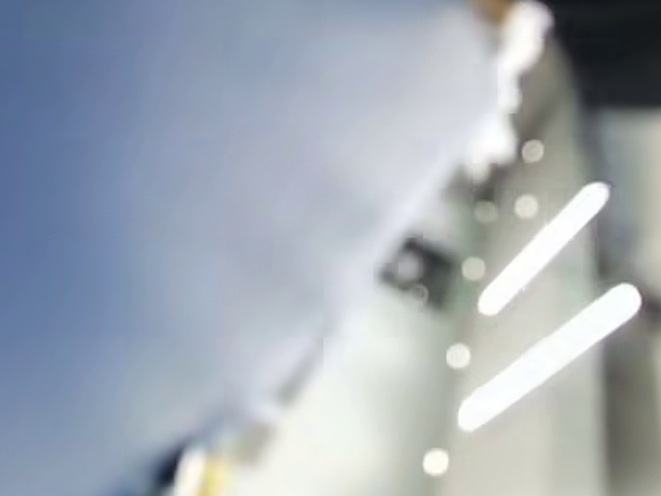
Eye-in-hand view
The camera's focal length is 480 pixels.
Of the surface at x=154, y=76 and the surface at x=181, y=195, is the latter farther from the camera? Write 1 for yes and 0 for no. 1
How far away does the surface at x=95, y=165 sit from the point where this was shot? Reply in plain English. About 4.9 in.
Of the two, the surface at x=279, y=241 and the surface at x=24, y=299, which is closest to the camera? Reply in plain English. The surface at x=24, y=299 is closer.
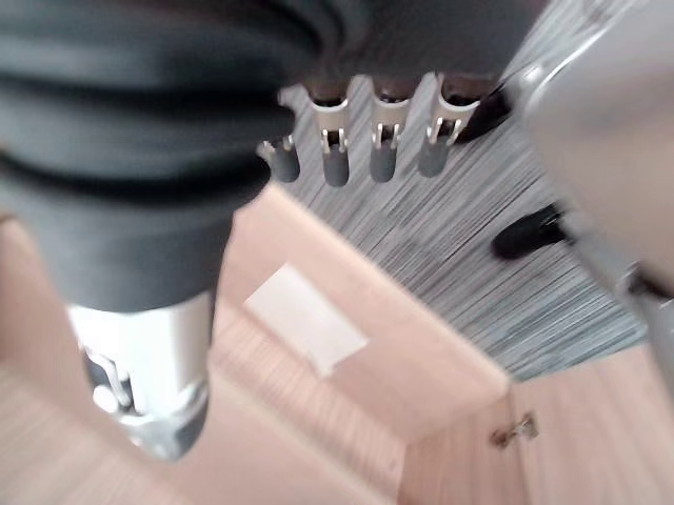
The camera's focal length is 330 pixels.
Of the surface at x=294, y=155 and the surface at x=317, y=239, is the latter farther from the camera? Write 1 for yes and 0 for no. 1
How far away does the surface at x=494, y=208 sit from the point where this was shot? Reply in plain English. About 24.7 in.
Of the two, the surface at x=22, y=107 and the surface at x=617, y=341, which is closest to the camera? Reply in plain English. The surface at x=22, y=107 is closer.
